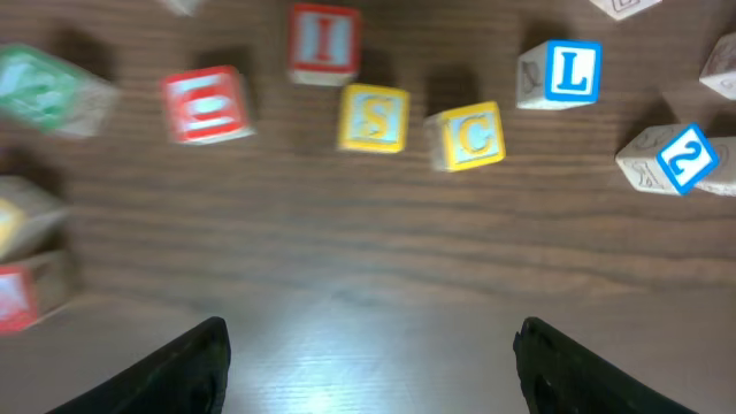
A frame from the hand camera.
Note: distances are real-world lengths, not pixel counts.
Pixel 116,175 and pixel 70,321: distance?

8.6 cm

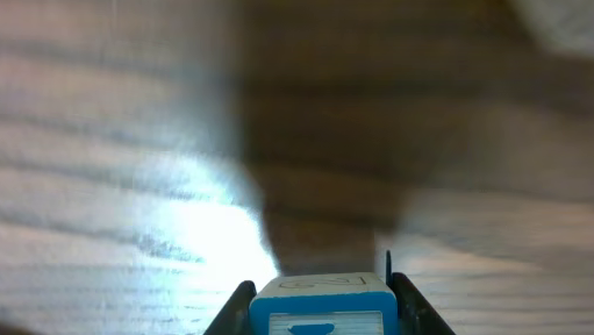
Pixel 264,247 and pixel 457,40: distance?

7.4 cm

